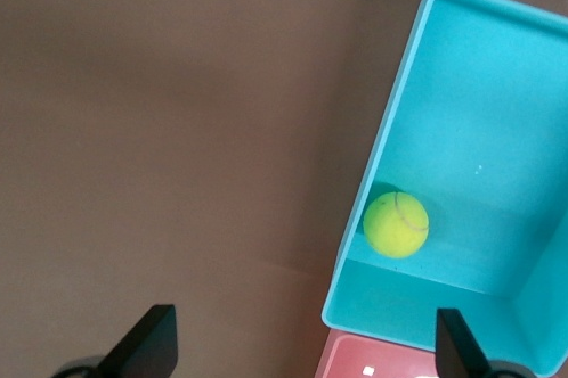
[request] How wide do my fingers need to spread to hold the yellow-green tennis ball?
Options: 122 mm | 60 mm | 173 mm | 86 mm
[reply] 60 mm
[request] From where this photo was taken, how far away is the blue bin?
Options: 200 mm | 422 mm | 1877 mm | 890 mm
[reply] 422 mm
